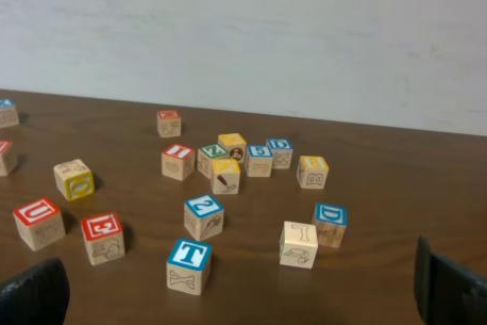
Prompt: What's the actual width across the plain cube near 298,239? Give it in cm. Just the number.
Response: 3.3

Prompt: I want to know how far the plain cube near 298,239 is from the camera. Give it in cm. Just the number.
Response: 31.1

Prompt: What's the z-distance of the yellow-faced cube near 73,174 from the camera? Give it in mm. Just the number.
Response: 361

